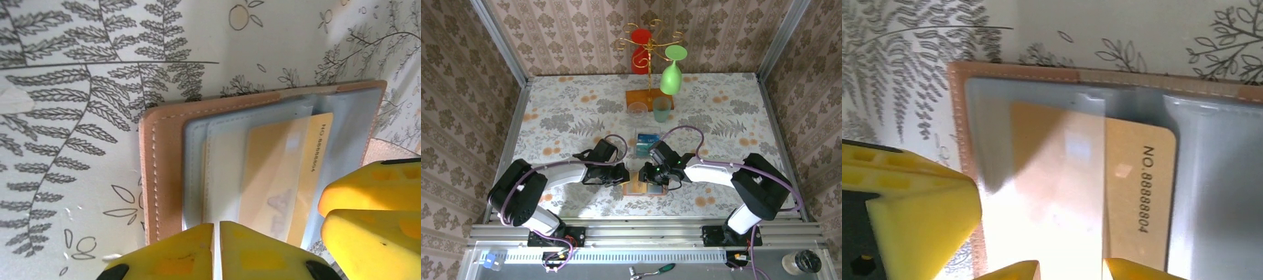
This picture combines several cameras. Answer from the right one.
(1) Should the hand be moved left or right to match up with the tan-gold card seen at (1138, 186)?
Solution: I'd say right.
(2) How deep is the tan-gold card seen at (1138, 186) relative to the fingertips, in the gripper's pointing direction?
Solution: Approximately 15 mm.
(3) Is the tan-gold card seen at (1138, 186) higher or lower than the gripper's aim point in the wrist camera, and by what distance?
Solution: Move 18 mm up.
